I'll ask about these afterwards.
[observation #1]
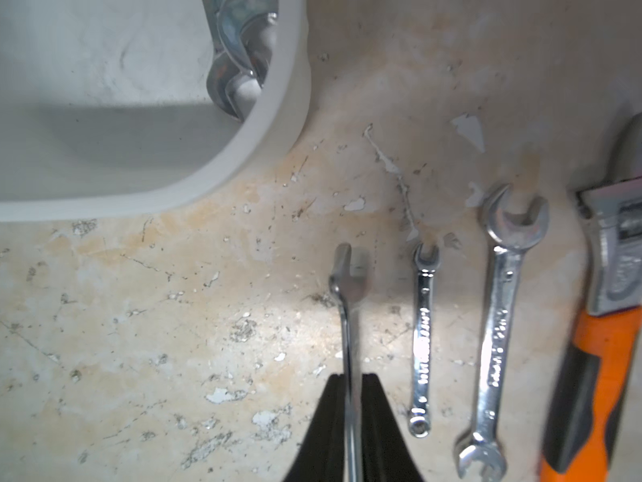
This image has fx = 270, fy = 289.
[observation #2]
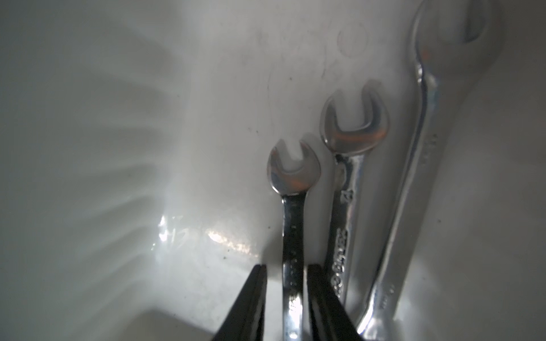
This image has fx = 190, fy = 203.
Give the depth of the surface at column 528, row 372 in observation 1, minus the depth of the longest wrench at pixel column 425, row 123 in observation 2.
58 millimetres
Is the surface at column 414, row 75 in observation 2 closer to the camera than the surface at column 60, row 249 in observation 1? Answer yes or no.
Yes
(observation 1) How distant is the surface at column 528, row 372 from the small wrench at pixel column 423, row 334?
58 millimetres
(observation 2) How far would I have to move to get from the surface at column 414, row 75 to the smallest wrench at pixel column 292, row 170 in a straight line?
60 millimetres
